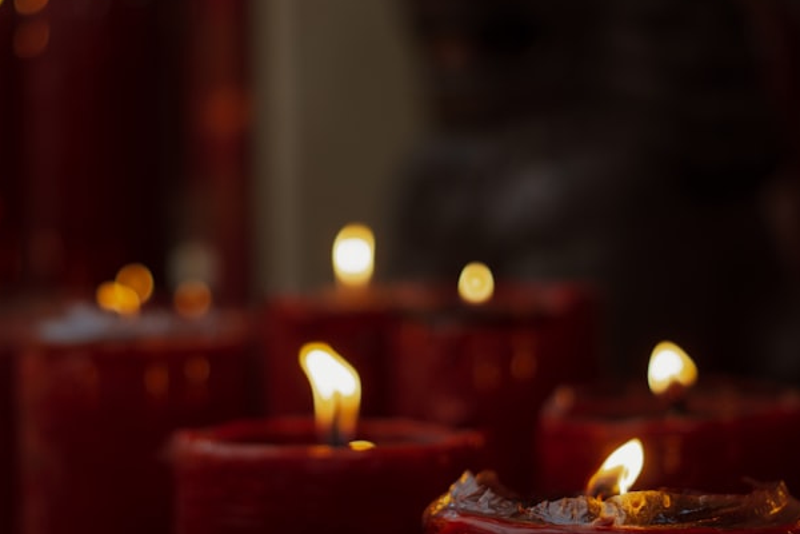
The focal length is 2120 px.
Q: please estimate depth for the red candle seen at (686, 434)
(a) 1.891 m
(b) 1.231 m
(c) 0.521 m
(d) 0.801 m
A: (c) 0.521 m
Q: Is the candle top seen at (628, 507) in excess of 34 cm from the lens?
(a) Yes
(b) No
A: (a) Yes
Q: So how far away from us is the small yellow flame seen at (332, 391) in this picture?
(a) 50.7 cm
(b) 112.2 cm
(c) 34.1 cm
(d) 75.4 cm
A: (a) 50.7 cm
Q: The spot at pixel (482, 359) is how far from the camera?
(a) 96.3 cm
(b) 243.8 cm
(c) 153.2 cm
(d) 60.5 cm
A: (d) 60.5 cm
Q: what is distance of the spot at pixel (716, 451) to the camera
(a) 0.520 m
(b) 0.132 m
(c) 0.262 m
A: (a) 0.520 m
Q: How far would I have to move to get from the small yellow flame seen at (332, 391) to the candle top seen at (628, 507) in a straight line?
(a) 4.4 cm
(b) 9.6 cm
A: (b) 9.6 cm
